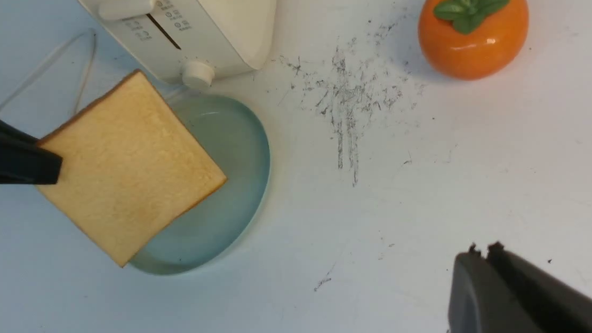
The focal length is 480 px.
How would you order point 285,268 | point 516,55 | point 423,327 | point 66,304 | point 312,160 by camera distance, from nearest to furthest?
point 423,327
point 516,55
point 285,268
point 312,160
point 66,304

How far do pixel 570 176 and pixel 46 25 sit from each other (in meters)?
0.739

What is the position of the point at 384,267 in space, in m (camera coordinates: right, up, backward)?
(0.069, -0.079, -0.376)

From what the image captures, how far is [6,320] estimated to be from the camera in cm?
52.8

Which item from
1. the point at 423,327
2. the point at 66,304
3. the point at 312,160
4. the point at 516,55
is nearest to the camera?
the point at 423,327

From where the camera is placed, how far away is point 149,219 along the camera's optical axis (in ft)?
1.359

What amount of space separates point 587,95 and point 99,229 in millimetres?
398

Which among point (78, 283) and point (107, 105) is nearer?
point (107, 105)

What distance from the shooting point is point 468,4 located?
37.1 centimetres

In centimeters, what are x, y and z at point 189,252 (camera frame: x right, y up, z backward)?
(-10.1, -8.1, -45.6)

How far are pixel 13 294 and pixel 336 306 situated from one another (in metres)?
0.382

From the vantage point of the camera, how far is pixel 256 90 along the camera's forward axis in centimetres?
50.9

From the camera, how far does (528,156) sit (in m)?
0.364

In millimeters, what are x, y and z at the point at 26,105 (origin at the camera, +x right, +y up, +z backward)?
(-379, 86, -683)

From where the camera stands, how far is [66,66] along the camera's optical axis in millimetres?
678

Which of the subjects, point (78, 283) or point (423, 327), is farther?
point (78, 283)

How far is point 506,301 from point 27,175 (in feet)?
1.173

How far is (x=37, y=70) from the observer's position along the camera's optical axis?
0.706 m

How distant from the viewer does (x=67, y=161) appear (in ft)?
1.250

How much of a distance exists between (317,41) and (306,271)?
23.8 centimetres

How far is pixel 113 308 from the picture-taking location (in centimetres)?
47.2

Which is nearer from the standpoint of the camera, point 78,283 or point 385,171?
point 385,171

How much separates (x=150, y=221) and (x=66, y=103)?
0.317 m
